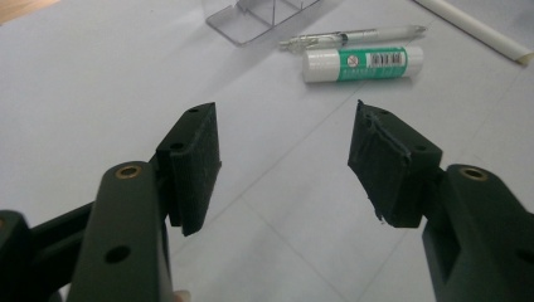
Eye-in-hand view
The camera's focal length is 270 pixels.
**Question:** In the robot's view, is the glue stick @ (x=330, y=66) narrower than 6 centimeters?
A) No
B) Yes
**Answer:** B)

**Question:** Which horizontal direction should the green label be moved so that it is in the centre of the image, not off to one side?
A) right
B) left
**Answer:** B)

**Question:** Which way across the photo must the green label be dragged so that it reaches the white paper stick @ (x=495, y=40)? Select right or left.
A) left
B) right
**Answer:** B)

